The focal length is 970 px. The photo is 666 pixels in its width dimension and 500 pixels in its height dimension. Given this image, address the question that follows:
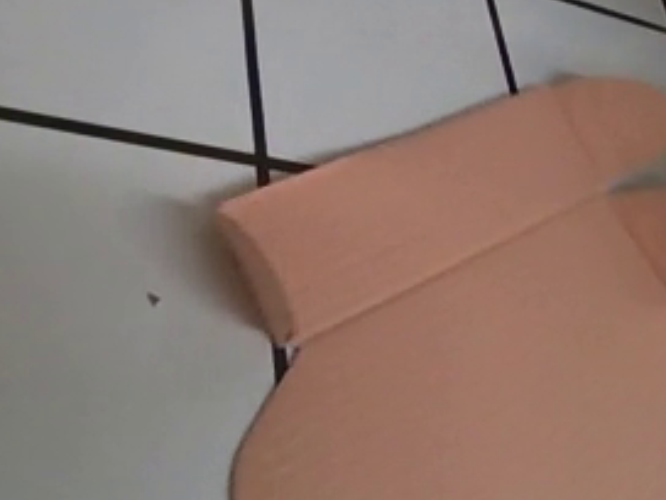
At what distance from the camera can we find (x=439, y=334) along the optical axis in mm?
266

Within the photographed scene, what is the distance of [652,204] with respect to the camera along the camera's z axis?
0.341 m

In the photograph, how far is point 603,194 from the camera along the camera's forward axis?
1.085 ft

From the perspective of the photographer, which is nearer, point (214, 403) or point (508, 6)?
point (214, 403)

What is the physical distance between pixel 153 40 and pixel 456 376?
0.122 metres

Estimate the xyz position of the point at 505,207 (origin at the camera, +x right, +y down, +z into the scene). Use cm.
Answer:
(5.3, -1.4, 30.2)

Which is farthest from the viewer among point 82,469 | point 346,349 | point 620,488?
point 620,488

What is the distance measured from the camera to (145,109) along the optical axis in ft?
0.820

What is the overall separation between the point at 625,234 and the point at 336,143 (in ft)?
0.358

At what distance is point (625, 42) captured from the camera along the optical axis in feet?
1.249

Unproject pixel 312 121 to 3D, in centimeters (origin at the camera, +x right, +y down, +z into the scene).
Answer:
(-0.6, -3.7, 27.8)

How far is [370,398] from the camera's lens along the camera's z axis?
24.6cm

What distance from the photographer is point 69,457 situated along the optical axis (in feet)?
0.660

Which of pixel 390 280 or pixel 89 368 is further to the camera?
pixel 390 280

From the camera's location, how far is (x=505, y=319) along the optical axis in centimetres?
28.2

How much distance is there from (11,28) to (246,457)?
122mm

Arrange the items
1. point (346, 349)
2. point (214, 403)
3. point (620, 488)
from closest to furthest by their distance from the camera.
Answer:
point (214, 403) → point (346, 349) → point (620, 488)

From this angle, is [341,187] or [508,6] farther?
[508,6]

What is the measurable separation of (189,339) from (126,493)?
0.039m

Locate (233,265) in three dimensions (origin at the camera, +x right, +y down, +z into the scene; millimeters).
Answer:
(-25, 4, 243)

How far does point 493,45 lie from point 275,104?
10.1cm

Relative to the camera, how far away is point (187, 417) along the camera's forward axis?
21.9cm

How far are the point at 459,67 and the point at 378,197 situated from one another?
72 mm
